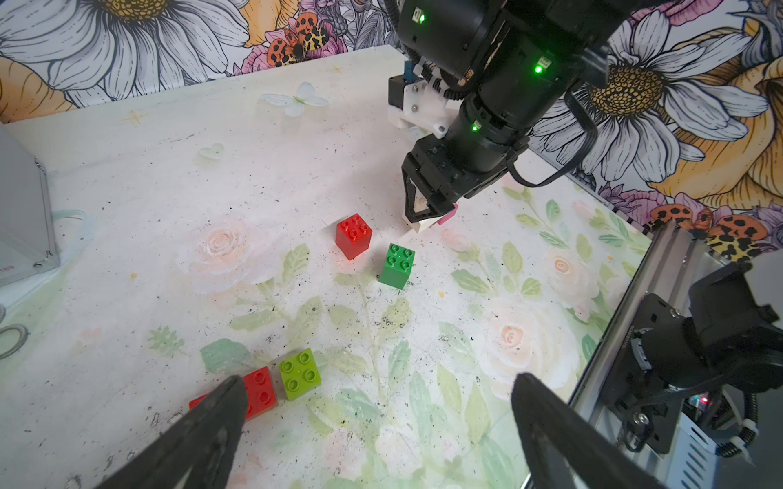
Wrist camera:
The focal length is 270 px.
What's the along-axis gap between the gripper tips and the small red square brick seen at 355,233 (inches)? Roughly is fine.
Around 9 inches
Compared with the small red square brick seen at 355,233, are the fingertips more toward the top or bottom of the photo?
Bottom
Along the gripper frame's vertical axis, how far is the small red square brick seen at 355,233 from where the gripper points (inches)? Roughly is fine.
2 inches down
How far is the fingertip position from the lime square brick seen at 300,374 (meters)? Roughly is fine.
Around 0.18 meters
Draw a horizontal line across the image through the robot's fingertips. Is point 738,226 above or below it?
Above
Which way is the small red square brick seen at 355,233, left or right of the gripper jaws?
Left
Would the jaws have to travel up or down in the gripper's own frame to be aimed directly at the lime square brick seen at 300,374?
Down
